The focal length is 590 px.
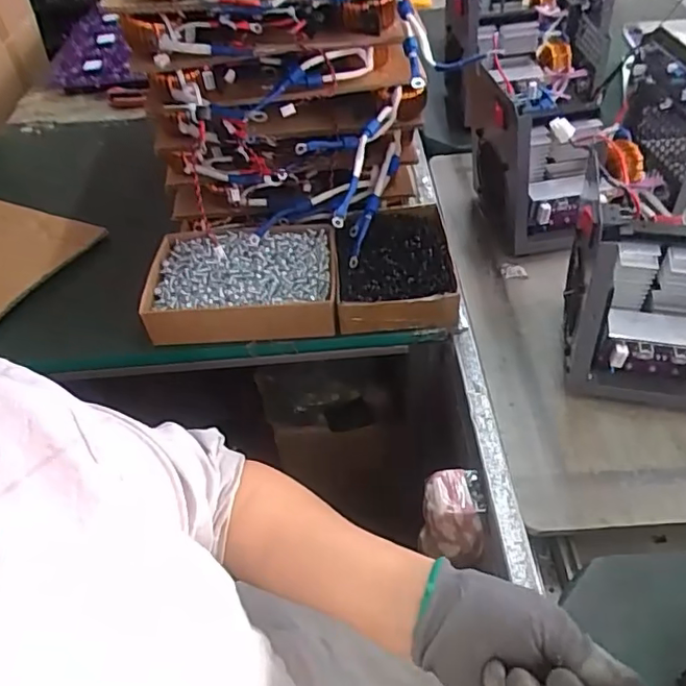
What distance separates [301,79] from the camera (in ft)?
2.011

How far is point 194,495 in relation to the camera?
15.39 inches

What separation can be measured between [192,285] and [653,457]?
49.8 centimetres

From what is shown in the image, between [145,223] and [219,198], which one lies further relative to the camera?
[145,223]

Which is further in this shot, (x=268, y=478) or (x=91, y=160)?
(x=91, y=160)

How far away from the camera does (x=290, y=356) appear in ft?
2.228

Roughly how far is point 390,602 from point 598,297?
0.296 meters

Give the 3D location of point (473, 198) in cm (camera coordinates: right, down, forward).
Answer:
(18.0, -19.8, 80.6)

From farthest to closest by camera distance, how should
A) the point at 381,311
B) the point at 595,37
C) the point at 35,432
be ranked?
the point at 595,37, the point at 381,311, the point at 35,432

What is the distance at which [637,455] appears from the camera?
52.4 cm

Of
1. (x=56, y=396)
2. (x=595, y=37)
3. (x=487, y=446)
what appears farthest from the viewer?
(x=595, y=37)

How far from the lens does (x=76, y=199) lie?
1.109 meters

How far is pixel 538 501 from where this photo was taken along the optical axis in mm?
501

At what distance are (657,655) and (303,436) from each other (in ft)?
2.182

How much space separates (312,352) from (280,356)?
3.6 cm

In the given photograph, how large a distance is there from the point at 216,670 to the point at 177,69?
552 millimetres

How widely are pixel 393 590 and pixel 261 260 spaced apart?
1.386 ft

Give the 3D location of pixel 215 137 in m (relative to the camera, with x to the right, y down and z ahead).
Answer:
(-0.139, -0.224, 0.638)

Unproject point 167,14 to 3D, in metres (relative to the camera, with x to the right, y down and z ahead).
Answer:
(-0.174, -0.326, 0.581)

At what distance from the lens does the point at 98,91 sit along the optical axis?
3.511 ft

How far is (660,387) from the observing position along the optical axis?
1.806 ft

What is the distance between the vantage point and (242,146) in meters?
0.638

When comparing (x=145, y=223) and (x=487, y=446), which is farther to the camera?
(x=145, y=223)
